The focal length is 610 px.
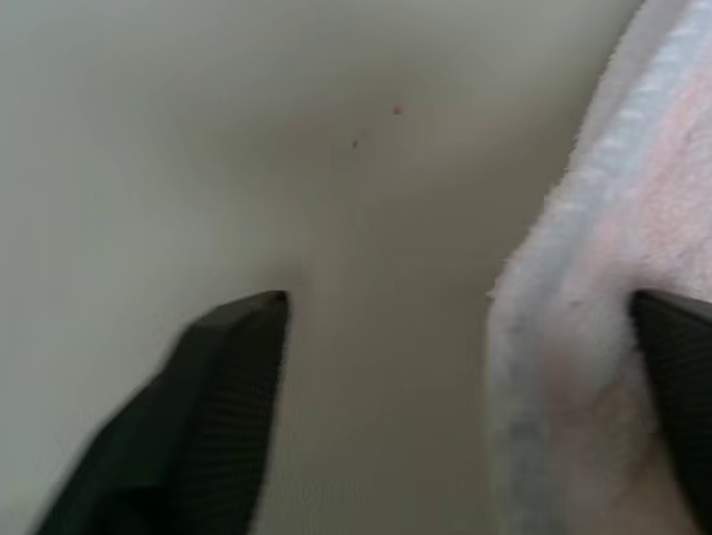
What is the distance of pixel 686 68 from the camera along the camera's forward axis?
3.86 inches

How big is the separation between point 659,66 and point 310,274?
6.9 centimetres

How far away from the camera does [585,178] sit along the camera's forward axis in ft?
0.30

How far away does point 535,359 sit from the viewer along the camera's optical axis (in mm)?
84

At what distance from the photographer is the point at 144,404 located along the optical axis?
0.223 ft

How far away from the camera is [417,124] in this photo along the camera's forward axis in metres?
0.12

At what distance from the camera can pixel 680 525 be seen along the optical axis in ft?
0.26

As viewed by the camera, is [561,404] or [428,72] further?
[428,72]

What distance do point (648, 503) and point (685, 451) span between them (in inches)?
0.41

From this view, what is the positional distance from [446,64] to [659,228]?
0.05 meters

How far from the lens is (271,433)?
0.276 feet

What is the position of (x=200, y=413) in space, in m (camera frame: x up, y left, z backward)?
(-0.016, 0.017, -0.068)

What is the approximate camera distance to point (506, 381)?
0.08 m

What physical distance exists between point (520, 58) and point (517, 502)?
3.23 inches

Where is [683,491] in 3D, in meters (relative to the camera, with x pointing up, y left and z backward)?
(-0.029, -0.043, -0.075)

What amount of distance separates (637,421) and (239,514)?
57 millimetres

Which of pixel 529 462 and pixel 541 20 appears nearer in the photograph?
pixel 529 462

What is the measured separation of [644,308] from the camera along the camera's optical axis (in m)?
0.09

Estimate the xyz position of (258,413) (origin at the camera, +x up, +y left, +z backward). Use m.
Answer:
(-0.020, 0.013, -0.084)
